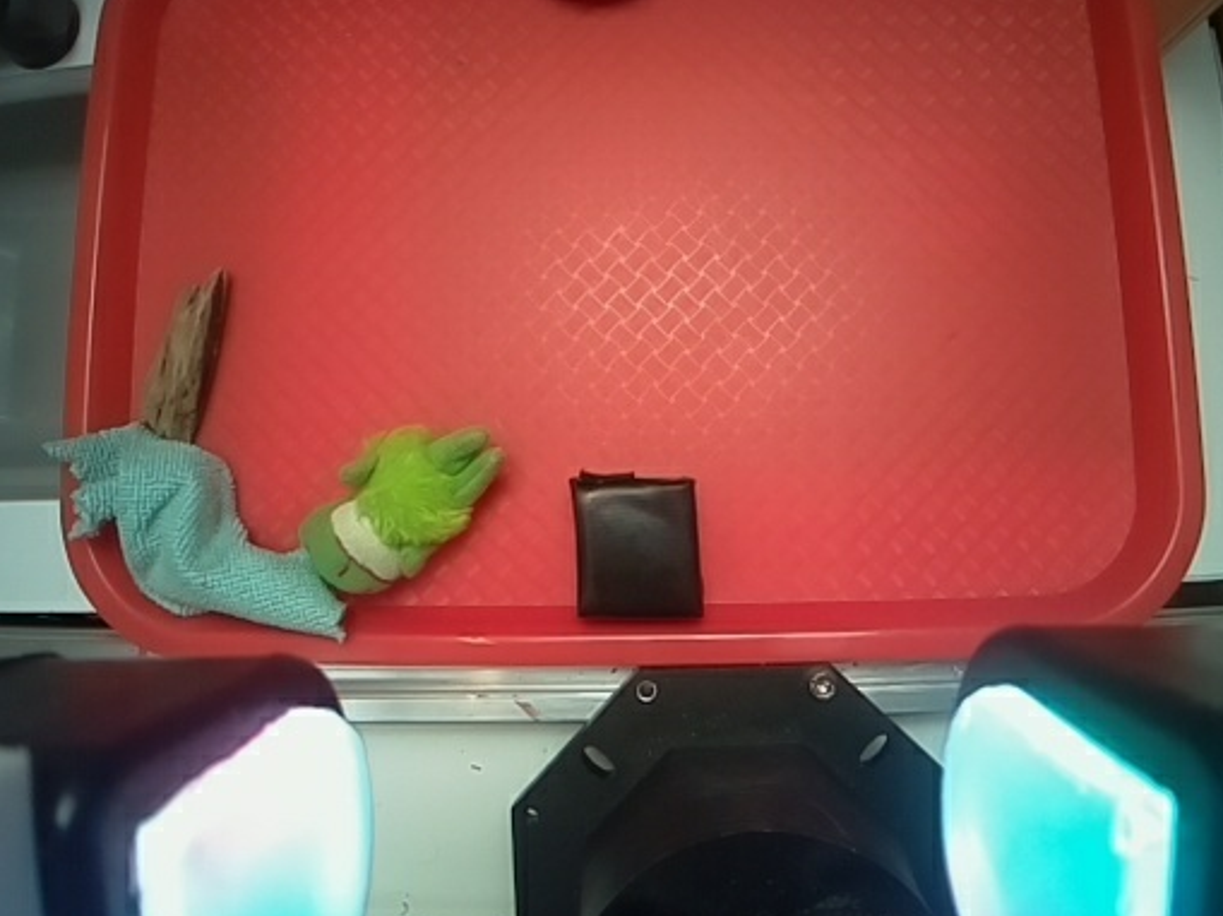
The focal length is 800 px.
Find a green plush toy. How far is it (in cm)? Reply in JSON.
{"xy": [395, 503], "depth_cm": 25.6}
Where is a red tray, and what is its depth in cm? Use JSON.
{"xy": [854, 193], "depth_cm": 29.8}
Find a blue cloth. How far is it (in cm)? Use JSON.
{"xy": [183, 518], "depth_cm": 26.0}
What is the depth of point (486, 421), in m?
0.293
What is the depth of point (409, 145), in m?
0.305
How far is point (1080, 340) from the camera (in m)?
0.290
